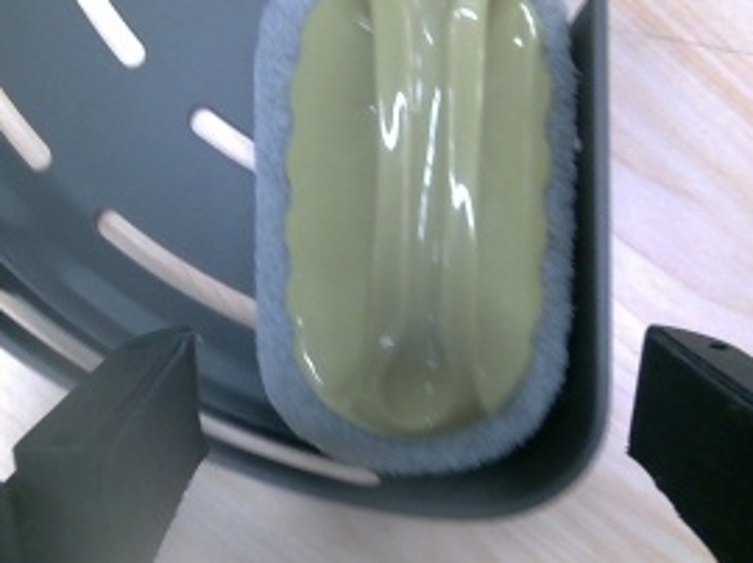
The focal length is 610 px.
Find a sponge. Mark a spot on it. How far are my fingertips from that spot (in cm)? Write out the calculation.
Where the fingertips would meet: pixel (409, 369), depth ~ 11.2 cm
Sponge: pixel (416, 79), depth ~ 13.5 cm
Forward = object depth - fingertip depth = 13.5 - 11.2 = 2.3 cm
Right of the fingertips ~ 0.4 cm
Down from the fingertips ~ -6.3 cm
Total distance = sqrt(forward**2 + right**2 + down**2) = sqrt(2.3**2 + 0.4**2 + (-6.3)**2) = 6.7 cm
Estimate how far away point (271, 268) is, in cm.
14.9
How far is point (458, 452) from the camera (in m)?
0.153
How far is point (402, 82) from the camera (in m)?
0.135
